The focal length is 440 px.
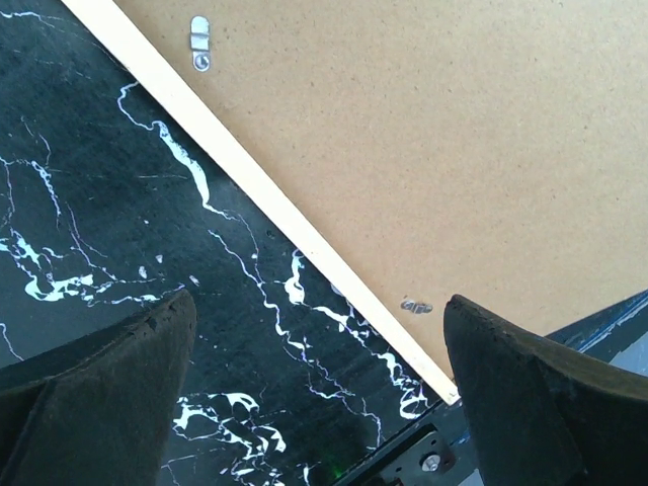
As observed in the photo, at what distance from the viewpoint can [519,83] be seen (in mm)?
279

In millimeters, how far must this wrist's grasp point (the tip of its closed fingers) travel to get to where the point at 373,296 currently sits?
156

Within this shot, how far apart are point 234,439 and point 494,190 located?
0.841ft

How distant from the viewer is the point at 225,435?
30.7 cm

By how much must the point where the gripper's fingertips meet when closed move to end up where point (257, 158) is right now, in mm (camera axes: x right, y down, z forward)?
(-33, -64, 85)

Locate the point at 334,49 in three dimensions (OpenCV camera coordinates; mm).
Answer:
(6, -100, 227)

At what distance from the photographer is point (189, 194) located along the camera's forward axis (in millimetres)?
233

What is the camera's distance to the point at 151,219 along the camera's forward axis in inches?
9.07

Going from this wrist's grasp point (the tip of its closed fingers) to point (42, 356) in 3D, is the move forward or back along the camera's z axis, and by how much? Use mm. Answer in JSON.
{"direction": "back", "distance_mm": 60}

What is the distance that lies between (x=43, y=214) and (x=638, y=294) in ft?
1.675

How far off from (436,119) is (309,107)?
3.26 inches

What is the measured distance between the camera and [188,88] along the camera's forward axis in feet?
0.688

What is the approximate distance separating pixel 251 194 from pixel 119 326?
142 millimetres

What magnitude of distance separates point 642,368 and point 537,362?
0.547 m

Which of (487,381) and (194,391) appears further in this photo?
(194,391)

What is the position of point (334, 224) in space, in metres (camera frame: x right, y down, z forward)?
(0.007, -0.011, 0.266)

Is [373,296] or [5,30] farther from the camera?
[373,296]

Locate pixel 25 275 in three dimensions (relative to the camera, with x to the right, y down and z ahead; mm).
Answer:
(-150, 17, 218)

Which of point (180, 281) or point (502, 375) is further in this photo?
point (180, 281)

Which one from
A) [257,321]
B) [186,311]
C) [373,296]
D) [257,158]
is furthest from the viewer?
[373,296]

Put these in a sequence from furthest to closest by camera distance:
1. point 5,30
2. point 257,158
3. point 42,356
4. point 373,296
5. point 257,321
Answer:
point 373,296
point 257,321
point 257,158
point 5,30
point 42,356

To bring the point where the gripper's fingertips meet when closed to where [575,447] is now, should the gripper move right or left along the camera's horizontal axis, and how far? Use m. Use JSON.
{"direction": "right", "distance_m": 0.044}

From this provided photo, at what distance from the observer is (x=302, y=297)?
28.5cm

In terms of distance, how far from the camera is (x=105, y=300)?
0.238 metres

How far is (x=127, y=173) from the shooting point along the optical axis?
8.57 inches

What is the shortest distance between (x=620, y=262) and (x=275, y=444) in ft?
1.134

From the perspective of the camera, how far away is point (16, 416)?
6.3 cm
